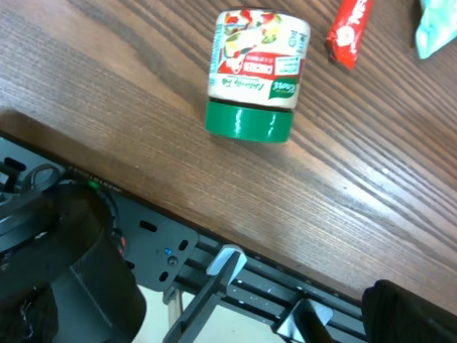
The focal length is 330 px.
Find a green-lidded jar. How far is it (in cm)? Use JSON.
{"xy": [261, 36], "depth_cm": 20.7}
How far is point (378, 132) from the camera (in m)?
0.31
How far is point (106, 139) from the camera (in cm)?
27.5
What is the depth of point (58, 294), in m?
0.13
